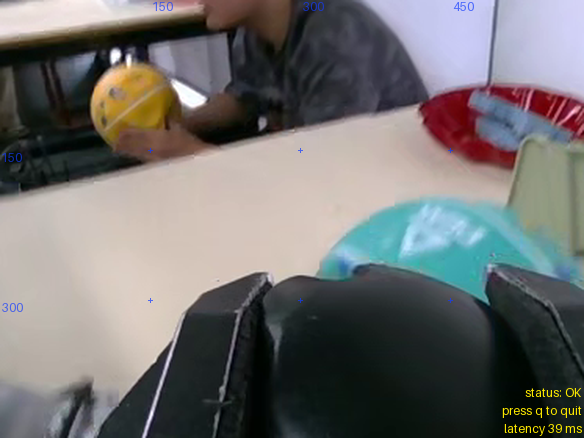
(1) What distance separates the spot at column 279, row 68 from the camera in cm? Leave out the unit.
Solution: 138.4
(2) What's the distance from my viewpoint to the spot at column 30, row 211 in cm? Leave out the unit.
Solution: 77.6
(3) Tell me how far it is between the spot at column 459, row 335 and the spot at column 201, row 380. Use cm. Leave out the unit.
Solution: 3.3
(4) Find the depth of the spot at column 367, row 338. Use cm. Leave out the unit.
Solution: 7.4
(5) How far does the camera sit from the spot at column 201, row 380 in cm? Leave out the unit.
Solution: 6.4
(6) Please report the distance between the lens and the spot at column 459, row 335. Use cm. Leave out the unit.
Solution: 7.6
